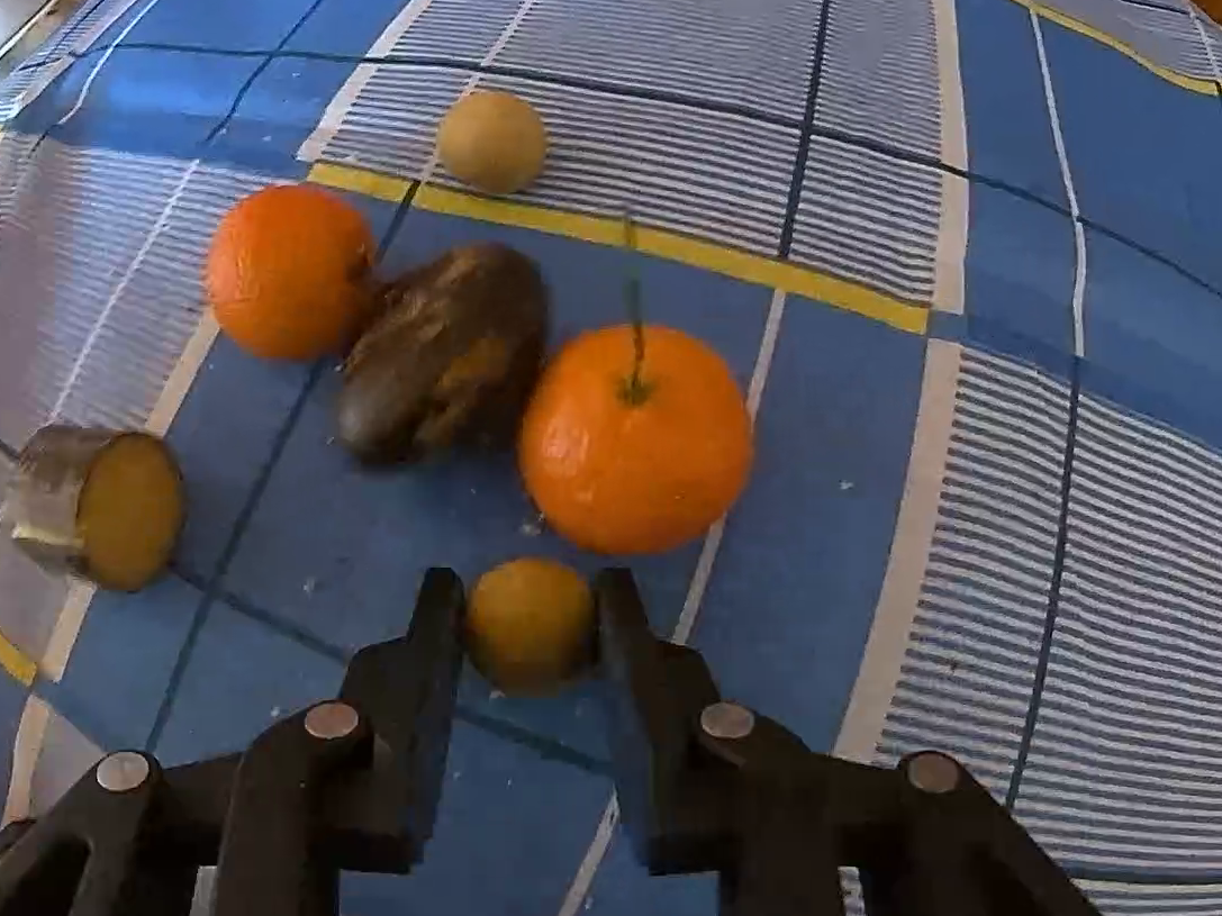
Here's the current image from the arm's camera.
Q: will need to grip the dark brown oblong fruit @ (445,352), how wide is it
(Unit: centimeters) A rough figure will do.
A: 4 cm
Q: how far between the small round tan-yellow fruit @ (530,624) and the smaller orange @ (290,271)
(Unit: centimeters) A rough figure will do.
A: 8 cm
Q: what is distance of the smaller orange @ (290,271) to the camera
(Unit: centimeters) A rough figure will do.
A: 13 cm
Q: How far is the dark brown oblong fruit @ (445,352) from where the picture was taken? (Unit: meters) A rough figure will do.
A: 0.12 m
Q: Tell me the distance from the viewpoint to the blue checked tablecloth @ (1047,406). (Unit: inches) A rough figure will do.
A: 5 in
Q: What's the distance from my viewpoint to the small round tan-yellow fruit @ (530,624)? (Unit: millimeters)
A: 108 mm
